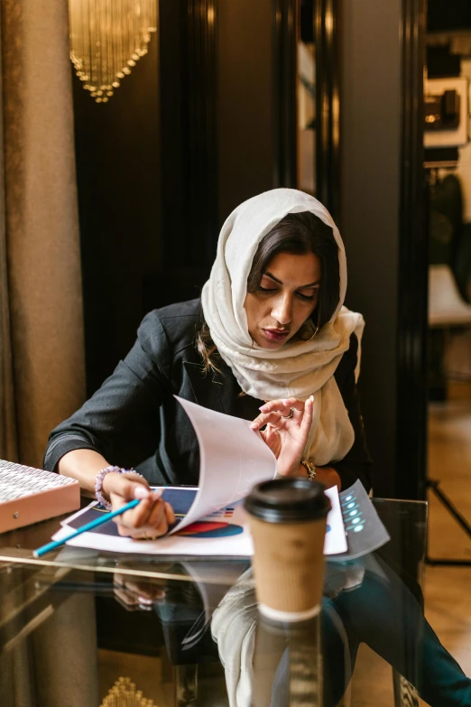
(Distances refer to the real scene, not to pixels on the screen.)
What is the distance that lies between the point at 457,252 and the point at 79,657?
4.53m

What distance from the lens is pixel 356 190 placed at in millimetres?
2127

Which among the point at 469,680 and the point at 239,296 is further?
the point at 239,296

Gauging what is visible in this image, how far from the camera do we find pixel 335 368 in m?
1.47

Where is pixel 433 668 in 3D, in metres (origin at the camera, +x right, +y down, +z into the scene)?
(0.20, 0.32, 0.73)

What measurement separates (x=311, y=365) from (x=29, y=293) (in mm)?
703

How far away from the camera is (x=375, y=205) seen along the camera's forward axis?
2.12m

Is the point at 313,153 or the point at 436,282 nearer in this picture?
the point at 313,153

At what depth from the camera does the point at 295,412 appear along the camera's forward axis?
115 cm

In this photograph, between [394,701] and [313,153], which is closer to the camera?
[394,701]

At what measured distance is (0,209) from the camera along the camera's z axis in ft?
5.31

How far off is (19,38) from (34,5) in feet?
0.26

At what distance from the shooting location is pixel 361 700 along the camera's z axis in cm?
63

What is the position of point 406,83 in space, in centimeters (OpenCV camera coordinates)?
(48, -75, 203)

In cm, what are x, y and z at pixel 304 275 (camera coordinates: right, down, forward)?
(12, -14, 127)

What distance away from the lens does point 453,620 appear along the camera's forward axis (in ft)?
6.61

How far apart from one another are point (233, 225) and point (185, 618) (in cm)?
83

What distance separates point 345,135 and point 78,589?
166 centimetres

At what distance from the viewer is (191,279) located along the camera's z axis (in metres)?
1.94

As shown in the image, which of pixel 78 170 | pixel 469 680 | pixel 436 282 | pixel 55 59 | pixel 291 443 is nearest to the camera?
pixel 469 680

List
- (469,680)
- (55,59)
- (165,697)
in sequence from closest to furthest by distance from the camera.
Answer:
(165,697), (469,680), (55,59)

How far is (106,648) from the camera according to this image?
693mm

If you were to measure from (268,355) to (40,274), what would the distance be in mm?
635
